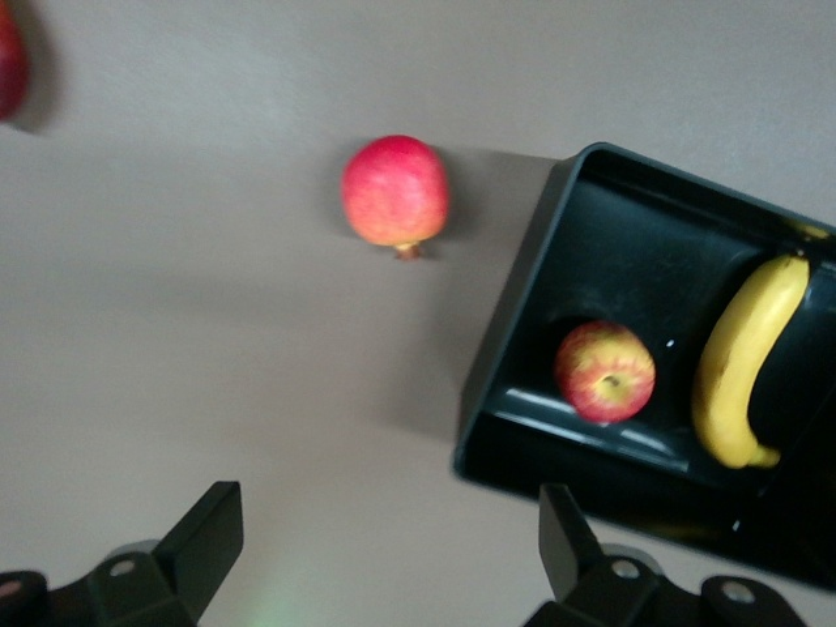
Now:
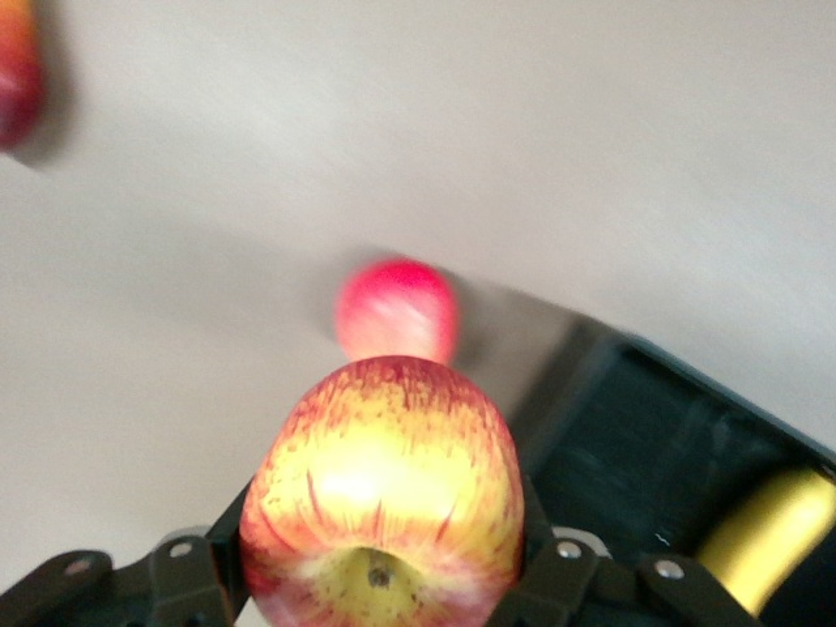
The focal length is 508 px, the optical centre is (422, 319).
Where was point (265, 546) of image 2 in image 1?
moved
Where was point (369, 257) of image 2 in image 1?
[357, 149]
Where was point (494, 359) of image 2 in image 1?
[489, 219]
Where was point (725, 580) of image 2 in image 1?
[727, 368]
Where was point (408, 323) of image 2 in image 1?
[405, 186]
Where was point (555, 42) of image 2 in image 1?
out of view
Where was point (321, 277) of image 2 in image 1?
[319, 178]
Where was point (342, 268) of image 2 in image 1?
[336, 165]
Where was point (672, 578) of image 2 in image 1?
on the gripper
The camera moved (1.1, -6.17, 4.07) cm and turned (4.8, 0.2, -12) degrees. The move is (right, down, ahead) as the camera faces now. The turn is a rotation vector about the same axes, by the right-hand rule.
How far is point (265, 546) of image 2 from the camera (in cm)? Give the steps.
Same point in image 1: it moved, so can't triangulate
Estimated depth ≈ 11.1 cm
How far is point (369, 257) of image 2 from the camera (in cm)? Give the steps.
Same point in image 1: (357, 149)
Lens distortion: small
Without the rotation = (357, 149) rotated by (-4.8, -0.2, 12) degrees = (388, 185)
Parallax in y = 185 − 257 = -72 px
Pixels from centre = 185 − 319 = -134 px
Depth = (focal length × move down − pixels from centre × move ahead) / parallax = (508 × (-6.17) − (-134) × 4.07) / (-72) = (-3134.36 − (-545.38)) / (-72) = -2588.98 / (-72) = 36.0 cm
